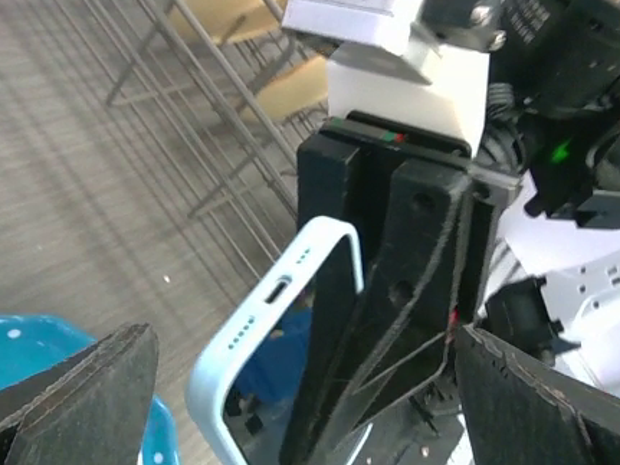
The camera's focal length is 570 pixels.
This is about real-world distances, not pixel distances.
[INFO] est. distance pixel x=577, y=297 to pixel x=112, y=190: 41 centimetres
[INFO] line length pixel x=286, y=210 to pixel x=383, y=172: 37 centimetres
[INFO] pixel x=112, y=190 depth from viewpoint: 45 centimetres
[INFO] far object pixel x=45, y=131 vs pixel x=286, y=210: pixel x=286, y=210
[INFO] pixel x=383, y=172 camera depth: 20 centimetres
